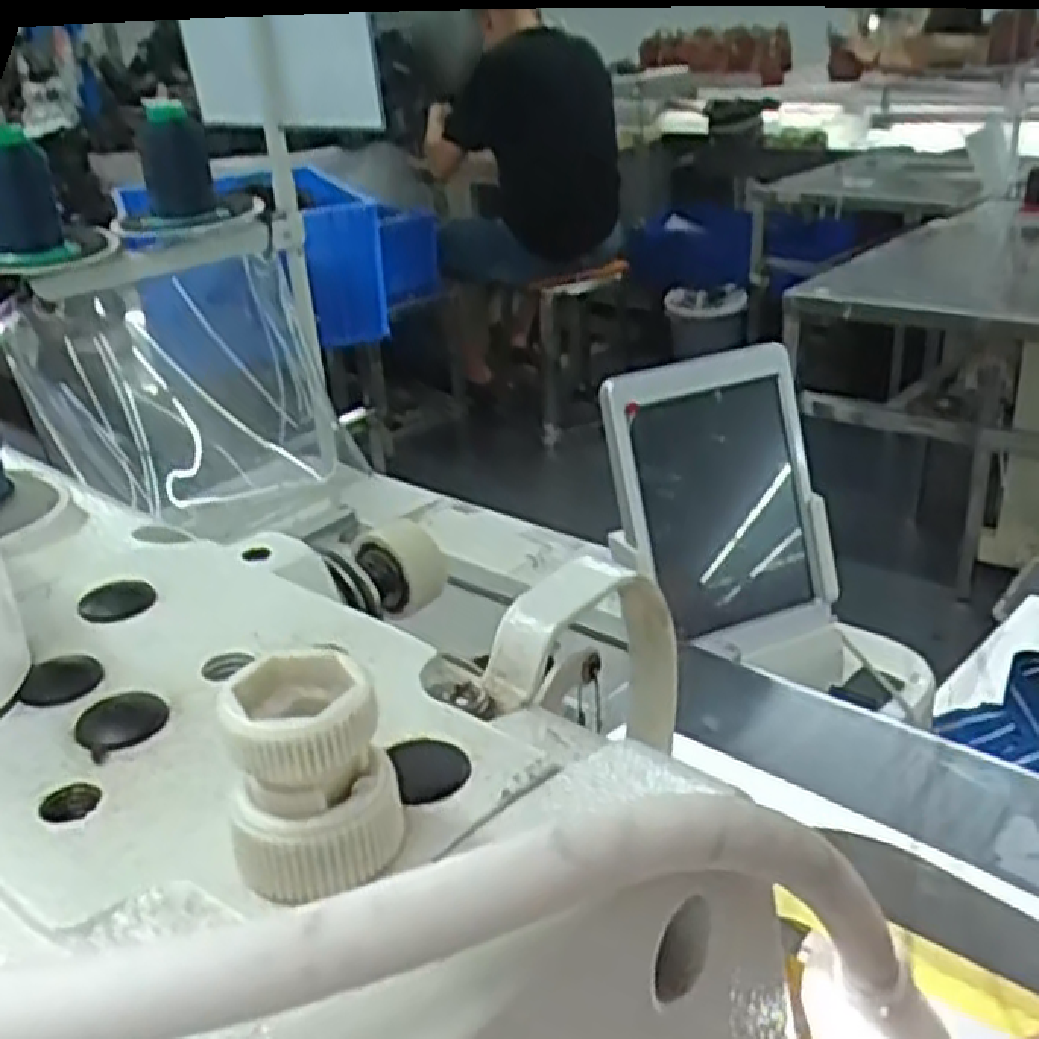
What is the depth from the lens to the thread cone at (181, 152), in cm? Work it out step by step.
Edges: (163, 99), (186, 219)
True size parallel to the image plane ~ 10.2 cm
Size in pixels = sqrt((186 - 163)**2 + (219 - 99)**2) = 122 px
Focal length ~ 1080 px
Distance from the camera = focal length * true size / size in pixels = 1080 * 10.2 / 122 = 90.3 cm
